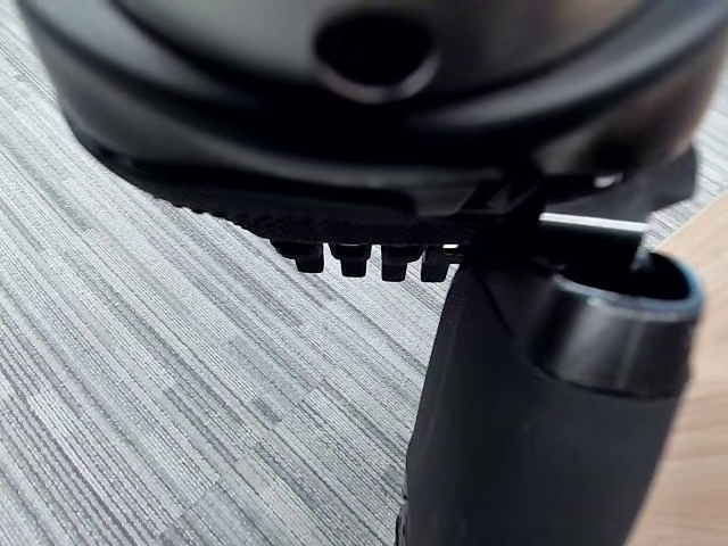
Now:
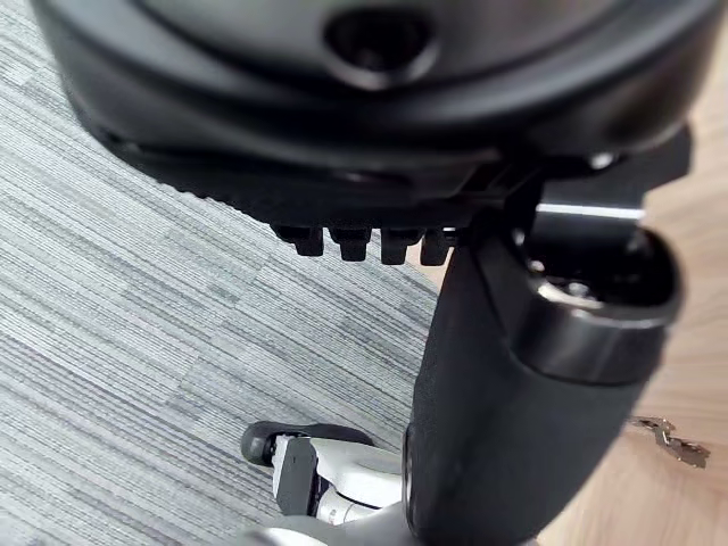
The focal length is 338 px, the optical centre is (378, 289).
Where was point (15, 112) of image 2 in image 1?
[138, 209]
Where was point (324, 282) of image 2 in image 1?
[374, 419]
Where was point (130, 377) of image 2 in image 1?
[134, 491]
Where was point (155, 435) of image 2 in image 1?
out of view
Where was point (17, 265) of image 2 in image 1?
[78, 342]
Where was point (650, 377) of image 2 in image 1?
on the gripper
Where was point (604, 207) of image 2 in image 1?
moved
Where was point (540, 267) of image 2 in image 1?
moved
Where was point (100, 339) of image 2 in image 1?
[122, 437]
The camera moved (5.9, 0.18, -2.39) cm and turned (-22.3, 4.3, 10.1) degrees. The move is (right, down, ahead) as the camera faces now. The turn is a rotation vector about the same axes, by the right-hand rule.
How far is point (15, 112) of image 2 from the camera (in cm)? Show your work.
In image 1: (138, 209)
Lens distortion: too large to triangulate
Depth by eye ≈ 50.2 cm
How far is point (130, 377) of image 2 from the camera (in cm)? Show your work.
In image 1: (134, 491)
Lens distortion: small
With the camera's turn undone = (134, 491) rotated by (22.3, -4.3, -10.1) degrees = (161, 381)
Parallax in x = 161 - 130 = 31 px
Pixels from centre = 161 - 378 = -217 px
Depth = (focal length × move right - pixels from centre × move ahead) / parallax = (338 × 5.9 - (-217) × (-2.39)) / 31 = (1994.2 - 518.63) / 31 = 1475.57 / 31 = 47.6 cm
